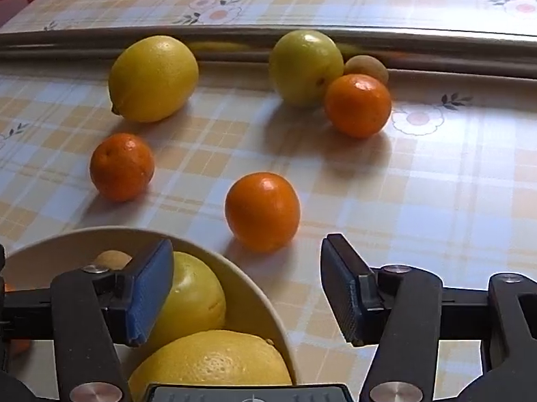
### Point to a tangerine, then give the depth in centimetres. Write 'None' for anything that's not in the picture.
(262, 211), 23.3 cm

